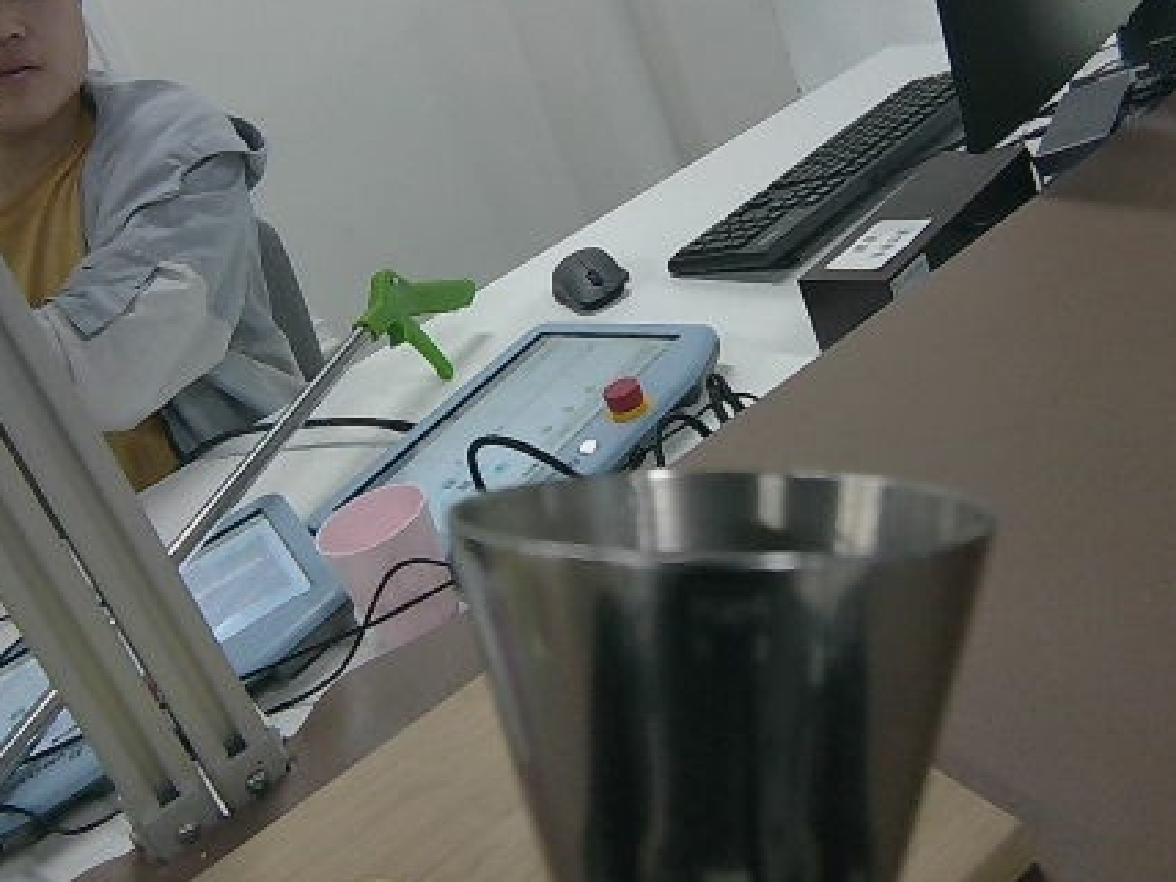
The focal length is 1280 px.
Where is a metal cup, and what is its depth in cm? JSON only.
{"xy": [721, 649], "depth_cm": 15.3}
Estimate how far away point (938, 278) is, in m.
0.798
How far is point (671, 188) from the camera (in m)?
1.492
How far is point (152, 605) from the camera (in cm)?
52.7
